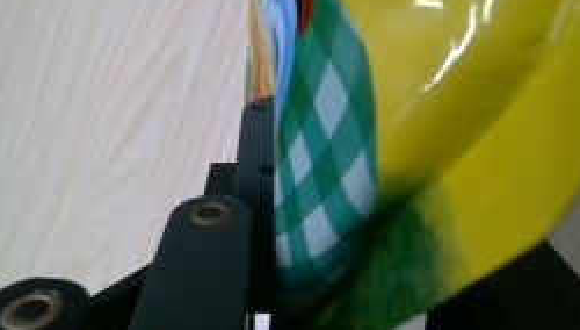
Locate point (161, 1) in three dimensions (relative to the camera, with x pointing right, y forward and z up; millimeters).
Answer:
(-65, 251, 83)

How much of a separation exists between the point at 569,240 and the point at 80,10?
279 millimetres

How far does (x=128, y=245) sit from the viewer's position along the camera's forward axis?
232mm

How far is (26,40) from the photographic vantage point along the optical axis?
0.327 m

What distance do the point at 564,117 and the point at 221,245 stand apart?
48 millimetres

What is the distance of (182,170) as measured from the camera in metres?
0.221

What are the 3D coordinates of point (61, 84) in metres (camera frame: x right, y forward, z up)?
(-0.134, 0.291, 0.047)

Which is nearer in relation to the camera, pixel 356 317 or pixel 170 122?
pixel 356 317

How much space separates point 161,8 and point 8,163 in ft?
0.481

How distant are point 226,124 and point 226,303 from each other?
154 mm

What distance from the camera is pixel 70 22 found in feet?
0.981

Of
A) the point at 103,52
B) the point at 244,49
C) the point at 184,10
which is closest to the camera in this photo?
the point at 244,49

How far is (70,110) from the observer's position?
0.280 metres

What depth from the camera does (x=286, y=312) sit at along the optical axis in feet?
0.267

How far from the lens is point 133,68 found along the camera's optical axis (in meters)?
0.255

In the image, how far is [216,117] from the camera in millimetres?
215

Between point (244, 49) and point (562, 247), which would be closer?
point (562, 247)

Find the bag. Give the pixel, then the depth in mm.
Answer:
[490, 59], 41 mm
